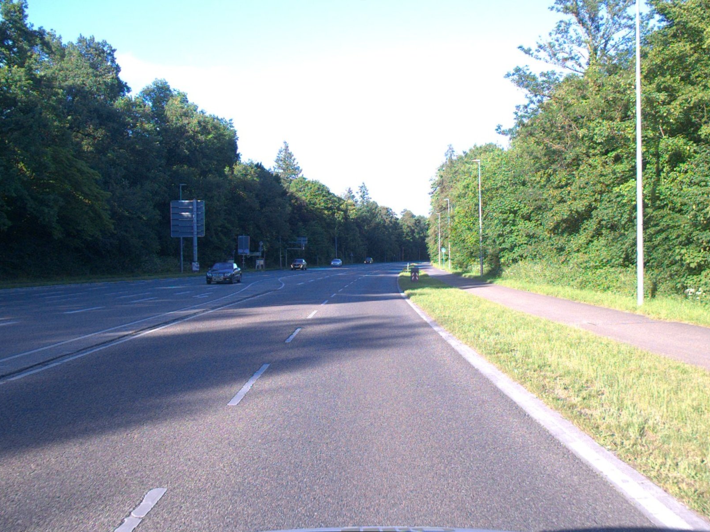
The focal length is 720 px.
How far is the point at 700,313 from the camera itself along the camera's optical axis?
16.9 meters

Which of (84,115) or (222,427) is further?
(84,115)

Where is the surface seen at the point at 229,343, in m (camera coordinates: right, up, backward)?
(-2.39, -1.41, -13.63)

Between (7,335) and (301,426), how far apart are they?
1041 cm

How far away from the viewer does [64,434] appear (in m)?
6.56

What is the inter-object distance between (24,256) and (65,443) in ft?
146

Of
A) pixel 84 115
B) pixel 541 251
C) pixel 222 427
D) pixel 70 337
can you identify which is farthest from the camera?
pixel 84 115

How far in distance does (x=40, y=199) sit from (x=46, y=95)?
20.7ft

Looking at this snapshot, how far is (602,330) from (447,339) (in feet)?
12.8

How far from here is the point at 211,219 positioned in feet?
260

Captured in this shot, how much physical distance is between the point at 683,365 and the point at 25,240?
1912 inches

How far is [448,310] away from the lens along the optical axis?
73.8 feet

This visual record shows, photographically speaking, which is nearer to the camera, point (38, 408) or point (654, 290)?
point (38, 408)

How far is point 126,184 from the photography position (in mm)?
57315

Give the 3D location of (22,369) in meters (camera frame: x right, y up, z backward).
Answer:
(-4.77, -1.42, -10.33)

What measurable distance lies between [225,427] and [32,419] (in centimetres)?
198

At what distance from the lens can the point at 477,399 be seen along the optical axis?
8364 millimetres

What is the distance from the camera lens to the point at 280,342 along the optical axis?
1387cm

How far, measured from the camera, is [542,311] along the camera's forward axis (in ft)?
72.6

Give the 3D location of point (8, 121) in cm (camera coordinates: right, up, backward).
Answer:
(-1987, 791, -4116)

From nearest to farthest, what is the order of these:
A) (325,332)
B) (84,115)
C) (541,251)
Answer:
(325,332) → (541,251) → (84,115)

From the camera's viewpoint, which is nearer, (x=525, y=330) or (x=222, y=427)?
(x=222, y=427)

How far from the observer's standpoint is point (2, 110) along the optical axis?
41.4 meters
